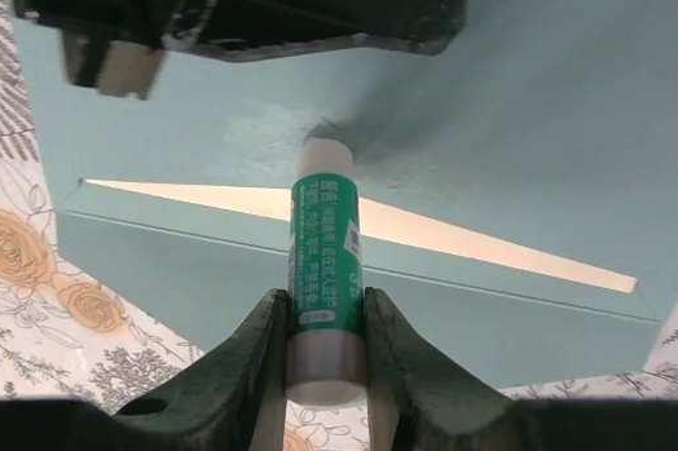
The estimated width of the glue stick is 18 mm.
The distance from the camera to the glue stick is 127 mm.
